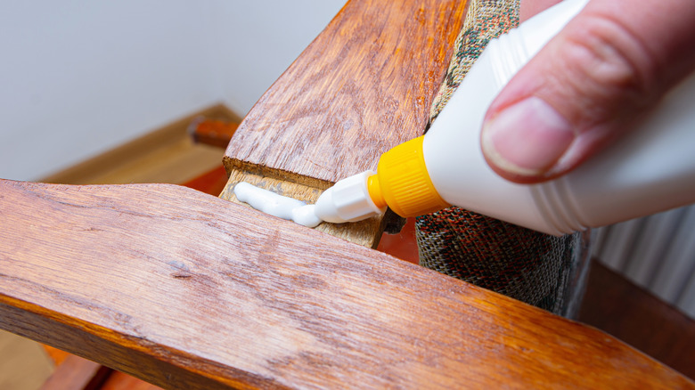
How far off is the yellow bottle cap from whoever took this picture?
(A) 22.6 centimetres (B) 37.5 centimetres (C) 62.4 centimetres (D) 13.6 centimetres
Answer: (A) 22.6 centimetres
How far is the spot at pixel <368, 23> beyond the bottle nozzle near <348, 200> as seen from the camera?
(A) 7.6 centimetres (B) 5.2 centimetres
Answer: (A) 7.6 centimetres
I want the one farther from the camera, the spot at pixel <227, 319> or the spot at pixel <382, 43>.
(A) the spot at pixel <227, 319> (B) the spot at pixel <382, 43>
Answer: (B) the spot at pixel <382, 43>
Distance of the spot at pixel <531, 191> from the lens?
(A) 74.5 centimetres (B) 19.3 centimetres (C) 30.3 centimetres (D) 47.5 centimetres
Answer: (B) 19.3 centimetres
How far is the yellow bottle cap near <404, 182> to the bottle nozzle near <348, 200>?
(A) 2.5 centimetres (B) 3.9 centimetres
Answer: (A) 2.5 centimetres
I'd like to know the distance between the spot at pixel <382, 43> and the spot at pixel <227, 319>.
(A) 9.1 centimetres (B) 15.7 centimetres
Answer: (B) 15.7 centimetres
